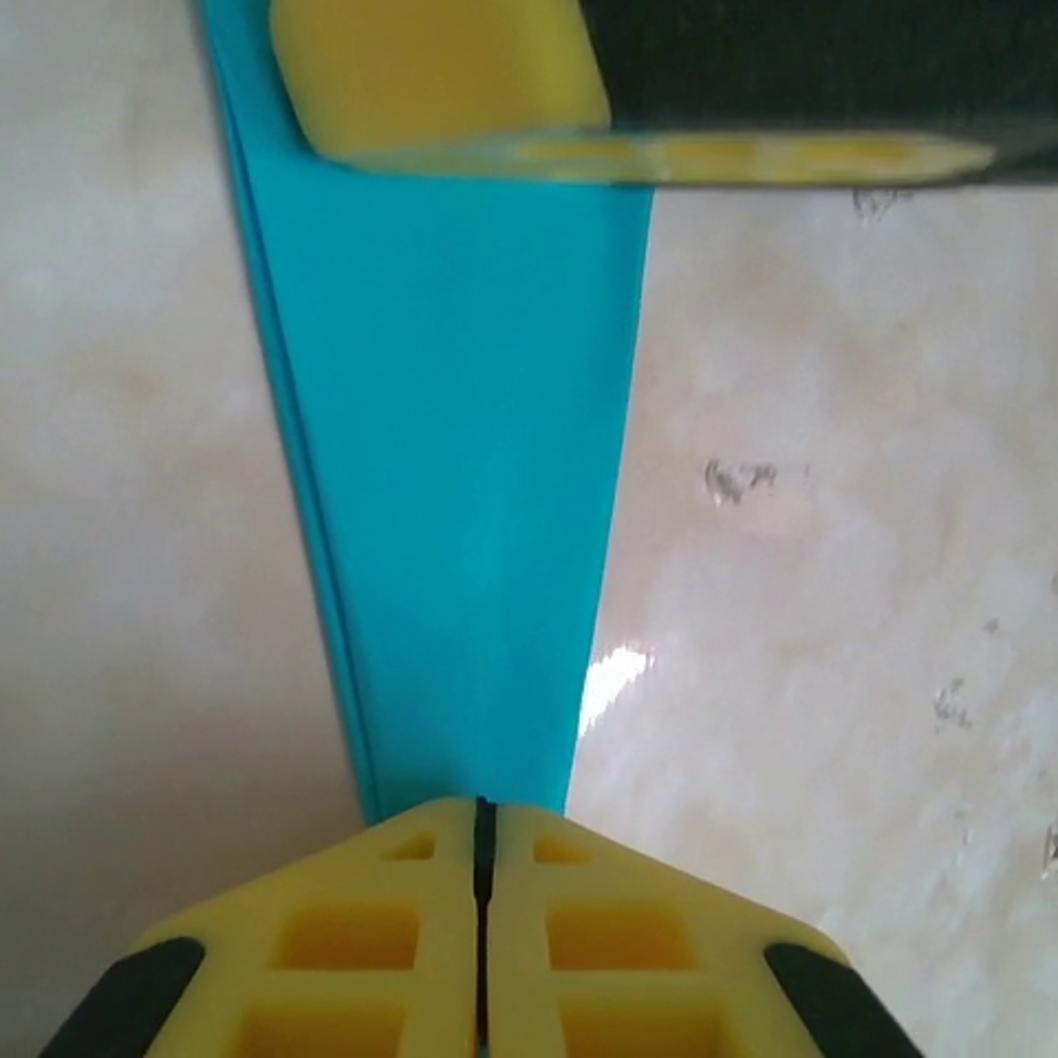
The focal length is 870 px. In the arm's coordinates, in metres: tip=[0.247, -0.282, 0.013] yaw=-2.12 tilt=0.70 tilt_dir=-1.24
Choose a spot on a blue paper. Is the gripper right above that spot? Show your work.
Blue paper: at (450, 320)
Going straight down, the gripper lands at: (469, 844)
Error right in the picture ~ -0.004 m
Error up in the picture ~ 0.058 m
Picture right, in the arm's axes = (cos(yaw), sin(yaw)) = (cos(-2.12), sin(-2.12)) = (-0.522, -0.853)
Picture up, in the arm's axes = (-sin(yaw), cos(yaw)) = (0.853, -0.522)
Move = error right * picture right + error up * picture up = -0.004 * (-0.522, -0.853) + 0.058 * (0.853, -0.522) = (0.052, -0.027) m
Goal = tip + move = (0.247, -0.282) + (0.052, -0.027) = (0.299, -0.309) m
Length of the move = sqrt(0.052**2 + (-0.027)**2) = 0.059 m
Lined up (within 0.02 m)? 0.059 >= 0.02, so no
